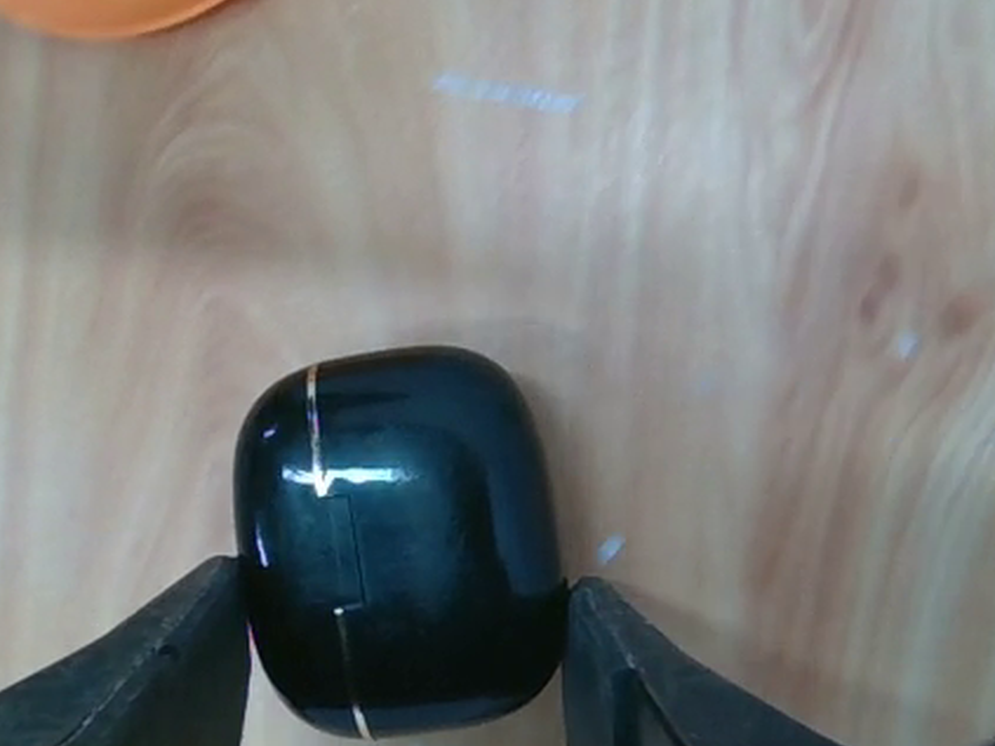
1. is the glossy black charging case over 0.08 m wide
no
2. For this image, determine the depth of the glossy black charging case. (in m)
0.133 m
